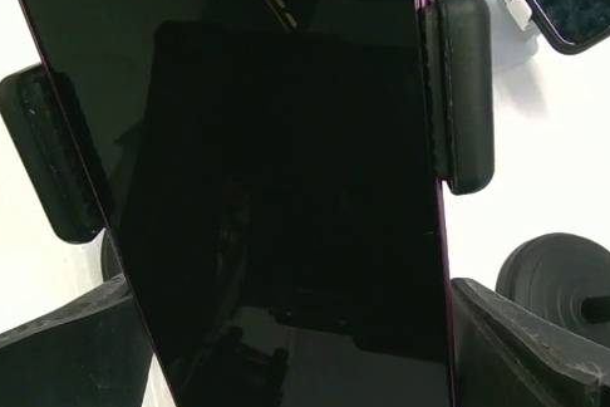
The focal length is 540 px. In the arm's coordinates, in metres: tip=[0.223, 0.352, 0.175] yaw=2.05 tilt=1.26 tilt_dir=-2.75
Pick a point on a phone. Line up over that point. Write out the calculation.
Phone: at (229, 42)
Going straight down, the gripper lands at: (299, 288)
Gap right in the picture ≈ -0.031 m
Gap up in the picture ≈ 0.025 m
Picture right, in the arm's axes = (cos(yaw), sin(yaw)) = (cos(2.05), sin(2.05)) = (-0.461, 0.887)
Picture up, in the arm's axes = (-sin(yaw), cos(yaw)) = (-0.887, -0.461)
Move = gap right * picture right + gap up * picture up = -0.031 * (-0.461, 0.887) + 0.025 * (-0.887, -0.461) = (-0.008, -0.039) m
Target = tip + move = (0.223, 0.352) + (-0.008, -0.039) = (0.215, 0.313) m
Length of the move = sqrt((-0.008)^2 + (-0.039)^2) = 0.040 m
Lined up to begin with (within 0.02 m)? 0.040 >= 0.02, so no
